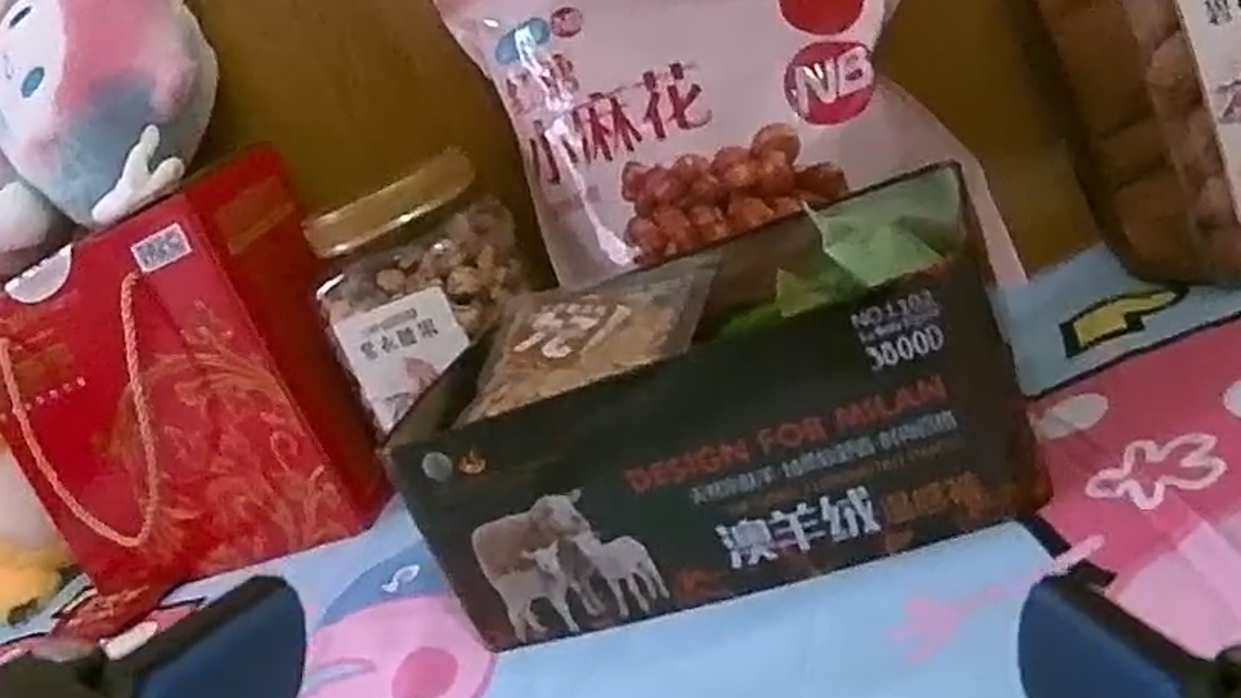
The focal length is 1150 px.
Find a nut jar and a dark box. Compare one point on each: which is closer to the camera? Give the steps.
Nut jar: pixel (427, 255), depth ≈ 51.1 cm
Dark box: pixel (861, 428), depth ≈ 32.3 cm
Compare the depths: 32.3 < 51.1
Closer: dark box
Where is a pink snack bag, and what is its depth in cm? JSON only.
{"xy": [683, 68], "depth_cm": 50.0}
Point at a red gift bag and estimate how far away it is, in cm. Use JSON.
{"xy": [163, 379], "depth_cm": 53.7}
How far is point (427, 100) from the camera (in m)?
0.595
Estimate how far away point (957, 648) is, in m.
0.281
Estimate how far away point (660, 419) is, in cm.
33.5
